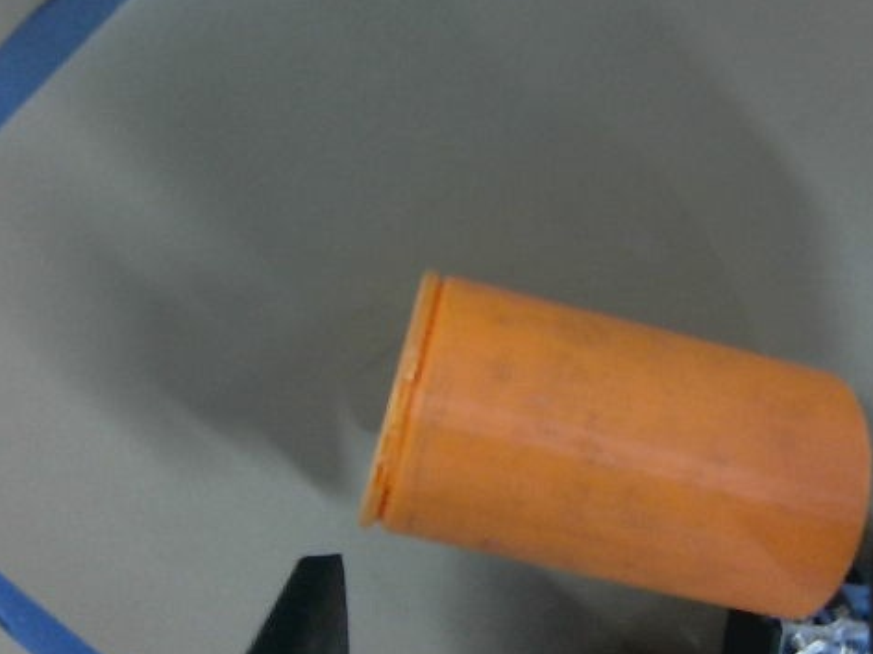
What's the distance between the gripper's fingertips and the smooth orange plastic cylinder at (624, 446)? 1.4 in
